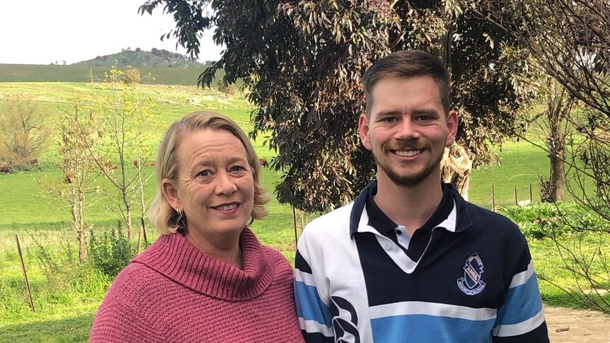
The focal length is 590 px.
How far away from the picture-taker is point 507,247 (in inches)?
75.4

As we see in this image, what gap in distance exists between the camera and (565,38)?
3.74 meters

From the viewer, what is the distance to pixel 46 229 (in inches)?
959

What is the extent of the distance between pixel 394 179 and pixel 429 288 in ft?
1.23

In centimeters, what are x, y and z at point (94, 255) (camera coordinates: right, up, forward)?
(-396, -158, 1102)

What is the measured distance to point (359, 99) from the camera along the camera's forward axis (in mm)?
8398

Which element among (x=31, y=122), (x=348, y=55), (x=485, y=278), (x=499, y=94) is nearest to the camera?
(x=485, y=278)

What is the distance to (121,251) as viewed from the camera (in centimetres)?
1109

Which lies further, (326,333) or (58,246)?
(58,246)

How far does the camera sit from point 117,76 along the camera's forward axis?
13.1m

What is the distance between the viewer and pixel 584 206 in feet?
17.7

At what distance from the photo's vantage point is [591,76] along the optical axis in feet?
11.8

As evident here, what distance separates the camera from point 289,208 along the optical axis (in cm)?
2953

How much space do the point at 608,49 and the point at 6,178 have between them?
4109cm

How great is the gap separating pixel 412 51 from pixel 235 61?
23.8ft

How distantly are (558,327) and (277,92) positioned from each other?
5.03m

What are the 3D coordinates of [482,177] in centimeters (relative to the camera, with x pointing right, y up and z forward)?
(1089, -35, 3581)

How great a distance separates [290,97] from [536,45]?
5.06 metres

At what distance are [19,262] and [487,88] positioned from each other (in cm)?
1280

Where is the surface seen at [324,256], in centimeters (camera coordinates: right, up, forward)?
(7, -30, 205)

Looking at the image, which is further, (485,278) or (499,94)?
(499,94)

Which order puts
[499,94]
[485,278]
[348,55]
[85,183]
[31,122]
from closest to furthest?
[485,278]
[348,55]
[499,94]
[85,183]
[31,122]

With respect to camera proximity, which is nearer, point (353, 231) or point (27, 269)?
point (353, 231)
